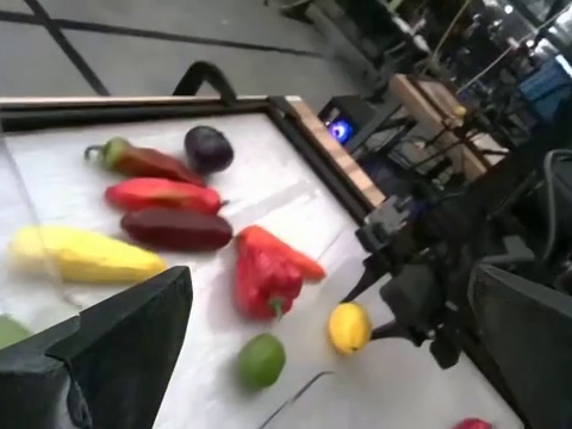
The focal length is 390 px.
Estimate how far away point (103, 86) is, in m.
1.934
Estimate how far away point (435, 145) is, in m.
2.063
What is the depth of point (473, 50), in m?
4.279
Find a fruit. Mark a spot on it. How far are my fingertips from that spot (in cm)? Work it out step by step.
Where the fingertips would meet: at (331, 286), depth ≈ 11.0 cm
Fruit: at (348, 321), depth ≈ 47.5 cm
Forward = object depth - fingertip depth = 47.5 - 11.0 = 36.5 cm
Right of the fingertips ≈ 5.5 cm
Down from the fingertips ≈ 10.7 cm
Straight-line distance = √(forward² + right² + down²) = √(36.5² + 5.5² + 10.7²) = 38.4 cm
